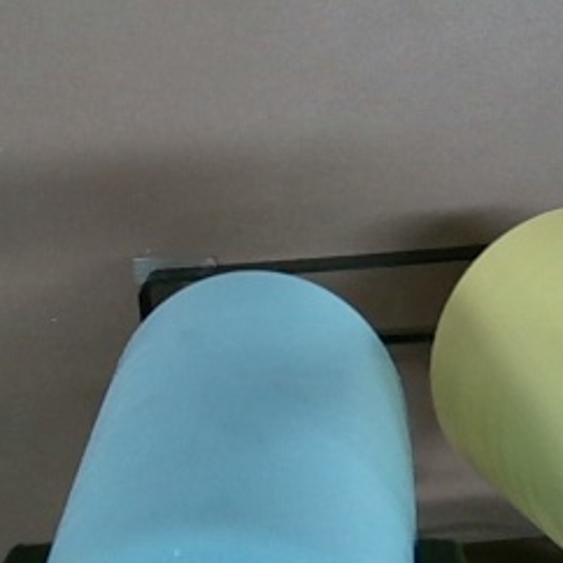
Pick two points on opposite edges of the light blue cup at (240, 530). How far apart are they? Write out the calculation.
Physical size ≈ 5.5 cm
Edge pixels: (59, 530), (412, 530)
Apparent size = 412 - 59 = 353 px
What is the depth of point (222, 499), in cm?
12.8
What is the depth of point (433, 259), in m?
0.30
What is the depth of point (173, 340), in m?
0.18
